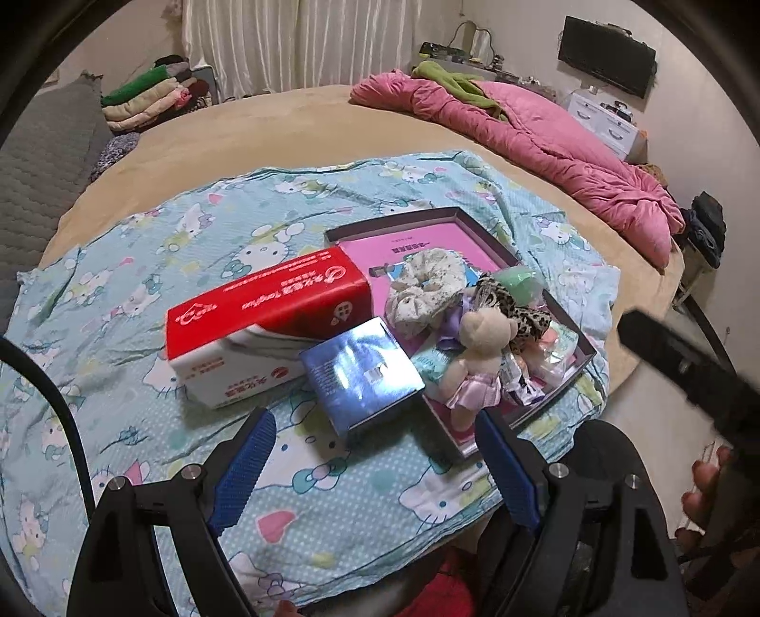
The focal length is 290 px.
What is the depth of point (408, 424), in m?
0.262
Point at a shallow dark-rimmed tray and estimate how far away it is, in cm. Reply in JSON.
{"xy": [456, 214], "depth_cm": 42.9}
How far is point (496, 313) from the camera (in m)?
0.218
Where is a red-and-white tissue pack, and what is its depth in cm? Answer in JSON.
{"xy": [266, 323], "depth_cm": 20.9}
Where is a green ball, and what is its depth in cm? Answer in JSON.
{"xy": [520, 283], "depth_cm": 26.8}
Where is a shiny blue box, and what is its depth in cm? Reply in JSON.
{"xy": [361, 375], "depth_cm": 21.7}
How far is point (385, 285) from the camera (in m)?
0.344
